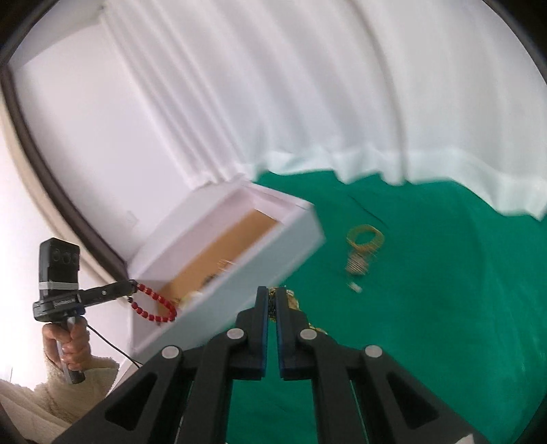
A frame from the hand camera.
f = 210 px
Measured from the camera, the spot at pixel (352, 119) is 47.8 centimetres away.
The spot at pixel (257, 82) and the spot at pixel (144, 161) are 85.4 centimetres apart.
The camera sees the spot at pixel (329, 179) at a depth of 63.9 centimetres.
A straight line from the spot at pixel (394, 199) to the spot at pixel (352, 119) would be 24.6 centimetres long.
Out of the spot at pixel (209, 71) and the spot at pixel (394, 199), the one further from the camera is the spot at pixel (209, 71).
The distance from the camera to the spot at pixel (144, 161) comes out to 103.1 centimetres.
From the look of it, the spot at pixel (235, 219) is 66.7 centimetres from the camera.
